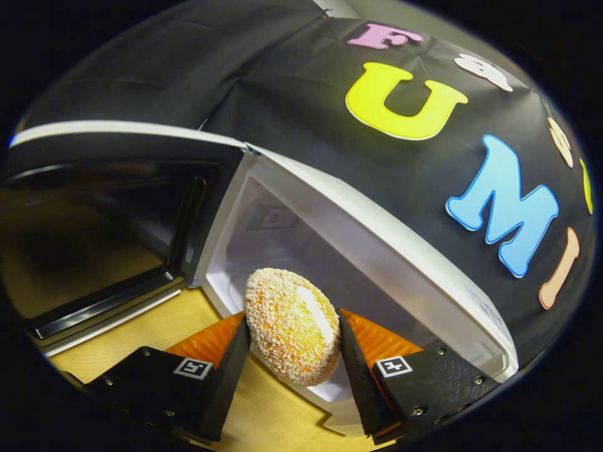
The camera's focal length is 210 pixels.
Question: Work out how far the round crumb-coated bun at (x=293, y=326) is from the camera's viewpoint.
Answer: Depth: 10.2 centimetres.

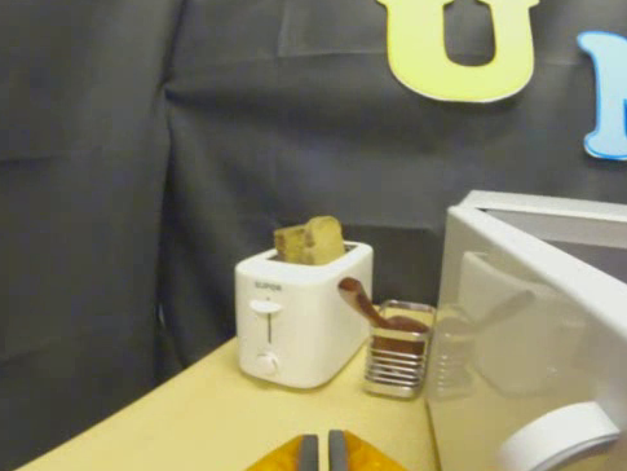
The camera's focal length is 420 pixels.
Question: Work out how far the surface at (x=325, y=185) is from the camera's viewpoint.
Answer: Depth: 84.7 centimetres.

